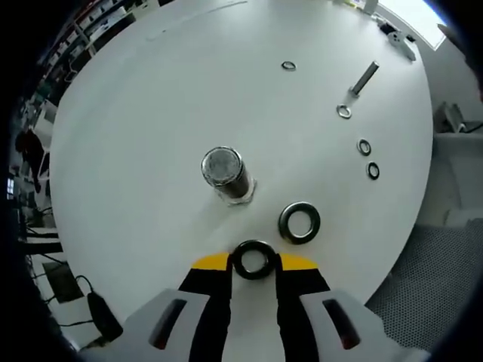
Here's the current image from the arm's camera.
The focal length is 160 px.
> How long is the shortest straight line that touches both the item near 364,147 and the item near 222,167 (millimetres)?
118
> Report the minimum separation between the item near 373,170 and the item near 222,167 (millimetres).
119
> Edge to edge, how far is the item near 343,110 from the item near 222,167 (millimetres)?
125
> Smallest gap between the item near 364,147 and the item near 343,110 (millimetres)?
28
